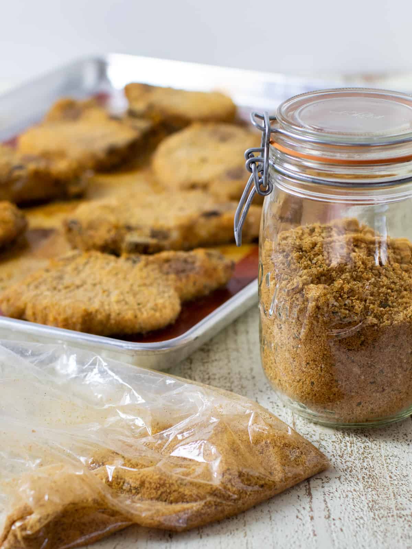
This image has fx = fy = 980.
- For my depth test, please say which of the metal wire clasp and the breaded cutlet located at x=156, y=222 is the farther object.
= breaded cutlet
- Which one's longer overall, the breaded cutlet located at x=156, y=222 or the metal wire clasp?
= breaded cutlet
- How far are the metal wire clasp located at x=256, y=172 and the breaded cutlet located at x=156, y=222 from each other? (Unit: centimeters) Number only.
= 21.8
